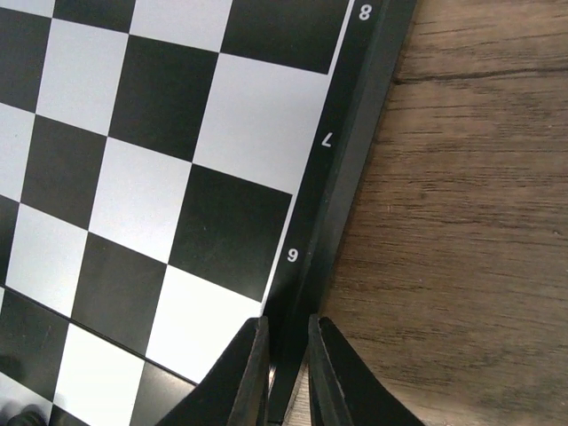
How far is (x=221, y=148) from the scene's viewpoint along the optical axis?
96 mm

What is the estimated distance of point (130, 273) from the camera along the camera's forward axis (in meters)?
0.11

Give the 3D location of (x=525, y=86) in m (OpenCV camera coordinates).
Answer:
(0.063, -0.033, 0.089)

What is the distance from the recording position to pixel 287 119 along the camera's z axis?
9.1 cm

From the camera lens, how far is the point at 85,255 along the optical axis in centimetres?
11.1

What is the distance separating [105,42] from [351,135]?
0.264ft

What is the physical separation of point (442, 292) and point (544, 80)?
0.201ft

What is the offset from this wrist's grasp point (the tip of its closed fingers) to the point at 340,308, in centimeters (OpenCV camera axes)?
(1.6, -0.5, 1.1)

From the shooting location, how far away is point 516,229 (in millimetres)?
91

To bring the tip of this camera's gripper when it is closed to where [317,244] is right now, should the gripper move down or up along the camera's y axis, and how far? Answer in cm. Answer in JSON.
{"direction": "up", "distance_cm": 2.6}

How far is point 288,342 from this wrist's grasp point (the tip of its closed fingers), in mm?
1

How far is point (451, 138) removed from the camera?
9.5cm

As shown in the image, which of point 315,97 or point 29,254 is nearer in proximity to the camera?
point 315,97

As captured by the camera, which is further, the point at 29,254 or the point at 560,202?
the point at 29,254

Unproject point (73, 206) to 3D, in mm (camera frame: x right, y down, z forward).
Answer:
(-68, -2, 111)

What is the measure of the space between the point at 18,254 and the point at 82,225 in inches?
1.23

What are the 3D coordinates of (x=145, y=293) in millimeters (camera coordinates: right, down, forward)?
(-41, 24, 105)

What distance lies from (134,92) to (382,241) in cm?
8.6

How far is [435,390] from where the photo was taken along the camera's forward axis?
100 millimetres

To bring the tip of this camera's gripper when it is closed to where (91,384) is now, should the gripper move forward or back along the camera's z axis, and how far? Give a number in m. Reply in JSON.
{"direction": "forward", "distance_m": 0.017}

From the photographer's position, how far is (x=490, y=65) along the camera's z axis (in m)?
0.09

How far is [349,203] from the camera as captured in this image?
0.304 feet

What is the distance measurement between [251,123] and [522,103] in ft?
0.23

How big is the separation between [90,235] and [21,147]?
0.04 meters
